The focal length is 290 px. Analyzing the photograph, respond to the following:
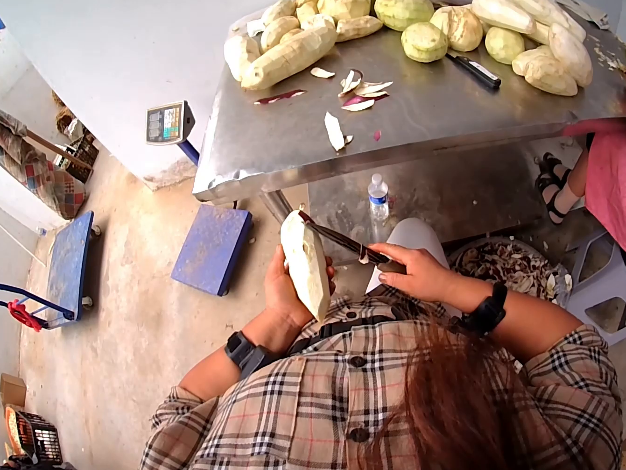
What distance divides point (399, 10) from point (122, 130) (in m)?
1.50

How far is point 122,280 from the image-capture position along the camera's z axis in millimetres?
1419

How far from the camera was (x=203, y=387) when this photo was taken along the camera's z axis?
32.2 cm

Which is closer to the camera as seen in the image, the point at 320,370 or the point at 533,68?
the point at 320,370

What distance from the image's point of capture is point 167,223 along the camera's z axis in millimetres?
1501

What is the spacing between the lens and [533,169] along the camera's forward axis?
973 millimetres

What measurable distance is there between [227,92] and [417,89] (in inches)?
15.49

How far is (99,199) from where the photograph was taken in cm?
184.6

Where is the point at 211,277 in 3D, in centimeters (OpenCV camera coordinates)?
(-43.0, 18.3, 116.0)

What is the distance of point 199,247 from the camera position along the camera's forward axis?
1241 millimetres

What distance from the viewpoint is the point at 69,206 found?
184.5 centimetres

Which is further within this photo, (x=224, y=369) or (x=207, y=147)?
(x=207, y=147)

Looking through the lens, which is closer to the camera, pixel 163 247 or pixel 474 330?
pixel 474 330

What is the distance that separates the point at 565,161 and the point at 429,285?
1.18 m

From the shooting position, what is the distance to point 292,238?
407mm

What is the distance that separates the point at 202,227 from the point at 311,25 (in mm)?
1030

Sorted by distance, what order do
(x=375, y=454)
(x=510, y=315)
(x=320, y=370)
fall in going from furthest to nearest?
(x=510, y=315) > (x=320, y=370) > (x=375, y=454)

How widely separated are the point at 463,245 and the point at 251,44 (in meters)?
0.93

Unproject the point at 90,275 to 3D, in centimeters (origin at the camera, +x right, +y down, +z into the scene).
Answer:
(-156.8, 31.4, 155.2)

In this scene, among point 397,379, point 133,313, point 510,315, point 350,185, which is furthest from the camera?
point 133,313

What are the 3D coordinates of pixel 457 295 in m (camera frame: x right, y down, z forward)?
(0.191, 0.083, 0.339)

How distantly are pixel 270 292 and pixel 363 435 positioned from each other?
0.805 ft

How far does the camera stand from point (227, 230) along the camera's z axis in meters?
1.25
